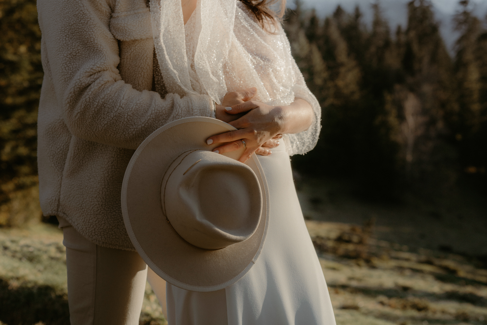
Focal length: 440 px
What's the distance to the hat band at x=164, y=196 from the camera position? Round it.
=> 0.89 meters
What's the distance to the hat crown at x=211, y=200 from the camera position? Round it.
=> 0.89 meters
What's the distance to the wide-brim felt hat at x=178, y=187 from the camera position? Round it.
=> 0.85 meters
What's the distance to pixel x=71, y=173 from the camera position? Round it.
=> 0.99 meters
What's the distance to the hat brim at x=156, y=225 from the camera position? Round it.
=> 0.89 meters
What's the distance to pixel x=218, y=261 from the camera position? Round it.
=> 0.93 meters
